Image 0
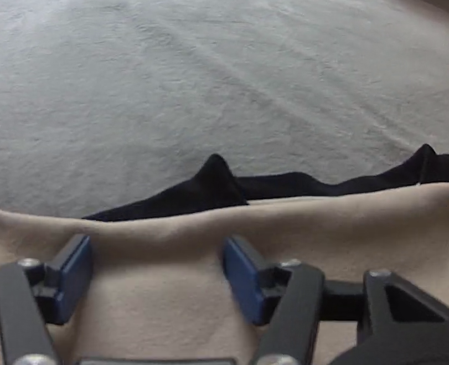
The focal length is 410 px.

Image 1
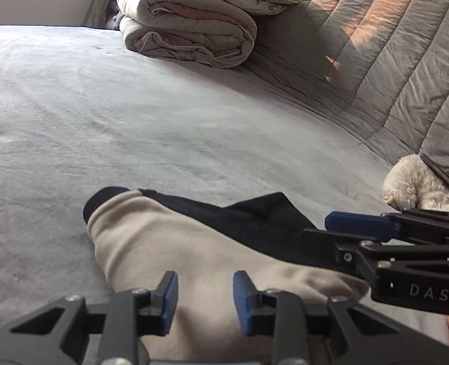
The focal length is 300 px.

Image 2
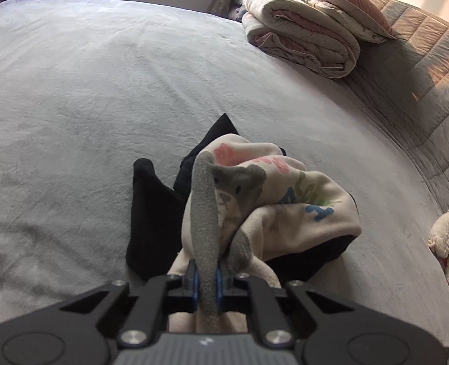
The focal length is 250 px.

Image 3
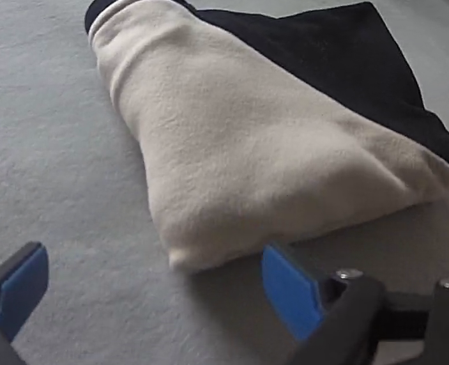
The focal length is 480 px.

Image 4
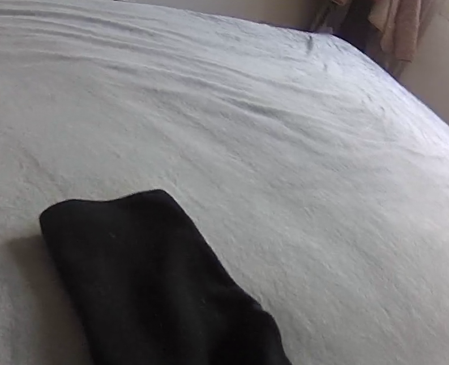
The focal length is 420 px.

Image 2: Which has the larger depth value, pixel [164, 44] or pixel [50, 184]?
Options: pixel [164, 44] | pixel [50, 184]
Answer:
pixel [164, 44]
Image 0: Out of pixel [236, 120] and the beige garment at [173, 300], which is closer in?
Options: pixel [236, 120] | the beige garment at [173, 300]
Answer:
the beige garment at [173, 300]
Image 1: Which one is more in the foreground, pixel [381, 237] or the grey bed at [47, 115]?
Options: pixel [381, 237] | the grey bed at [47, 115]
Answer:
pixel [381, 237]
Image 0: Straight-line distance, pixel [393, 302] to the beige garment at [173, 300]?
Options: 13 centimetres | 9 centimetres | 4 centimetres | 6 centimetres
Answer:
9 centimetres
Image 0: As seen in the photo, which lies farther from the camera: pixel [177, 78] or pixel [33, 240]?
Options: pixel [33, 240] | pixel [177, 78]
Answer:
pixel [177, 78]
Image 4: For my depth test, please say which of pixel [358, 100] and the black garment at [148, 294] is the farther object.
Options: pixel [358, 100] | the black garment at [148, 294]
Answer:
pixel [358, 100]
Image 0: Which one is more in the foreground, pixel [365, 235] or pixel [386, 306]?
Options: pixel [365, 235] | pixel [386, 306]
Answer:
pixel [386, 306]
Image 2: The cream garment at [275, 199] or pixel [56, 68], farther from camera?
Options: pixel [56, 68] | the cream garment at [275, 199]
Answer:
pixel [56, 68]
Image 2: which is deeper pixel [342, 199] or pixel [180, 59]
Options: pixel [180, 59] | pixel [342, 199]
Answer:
pixel [180, 59]
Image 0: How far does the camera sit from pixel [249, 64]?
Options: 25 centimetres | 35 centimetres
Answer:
35 centimetres
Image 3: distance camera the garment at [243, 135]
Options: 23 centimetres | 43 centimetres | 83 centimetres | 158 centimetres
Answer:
23 centimetres
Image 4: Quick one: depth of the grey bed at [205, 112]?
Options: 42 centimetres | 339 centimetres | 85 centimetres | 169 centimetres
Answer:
42 centimetres
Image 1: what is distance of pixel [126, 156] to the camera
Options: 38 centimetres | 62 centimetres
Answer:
38 centimetres
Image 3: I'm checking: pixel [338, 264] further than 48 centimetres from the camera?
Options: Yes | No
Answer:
No
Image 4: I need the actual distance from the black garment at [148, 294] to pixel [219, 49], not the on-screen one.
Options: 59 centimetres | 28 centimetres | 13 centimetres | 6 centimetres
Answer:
59 centimetres
